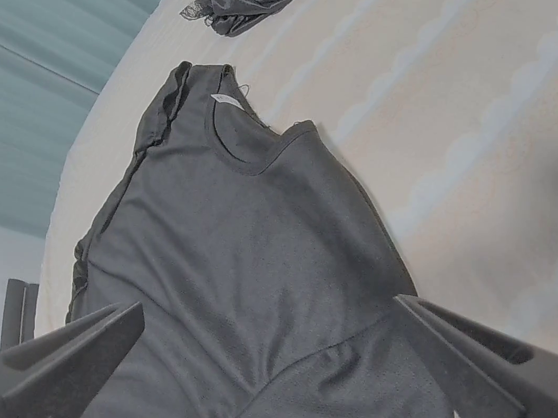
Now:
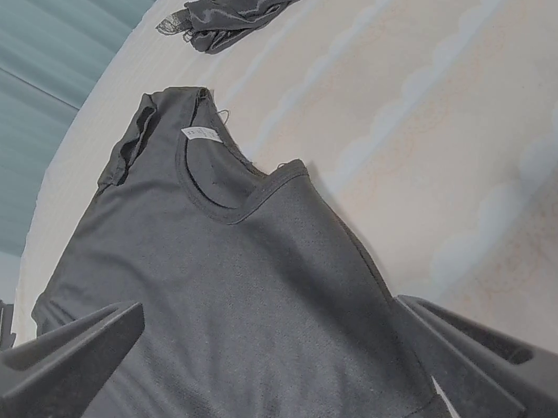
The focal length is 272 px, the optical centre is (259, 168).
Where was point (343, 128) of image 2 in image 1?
[345, 96]
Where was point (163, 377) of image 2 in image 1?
[193, 310]
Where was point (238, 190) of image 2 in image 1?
[259, 147]
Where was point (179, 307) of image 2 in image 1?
[209, 249]
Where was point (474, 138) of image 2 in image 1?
[446, 99]
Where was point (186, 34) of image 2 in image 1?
[207, 19]
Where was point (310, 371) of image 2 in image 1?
[317, 284]
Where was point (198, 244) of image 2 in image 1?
[225, 196]
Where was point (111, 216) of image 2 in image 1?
[142, 183]
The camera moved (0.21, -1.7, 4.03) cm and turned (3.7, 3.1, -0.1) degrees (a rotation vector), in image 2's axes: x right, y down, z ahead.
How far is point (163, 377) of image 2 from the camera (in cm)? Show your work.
Same point in image 1: (193, 310)
Lens distortion: too large to triangulate
Depth by eye ≈ 16.2 cm
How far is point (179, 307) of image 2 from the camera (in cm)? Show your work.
Same point in image 1: (209, 249)
Lens distortion: too large to triangulate
Depth by eye ≈ 18.4 cm
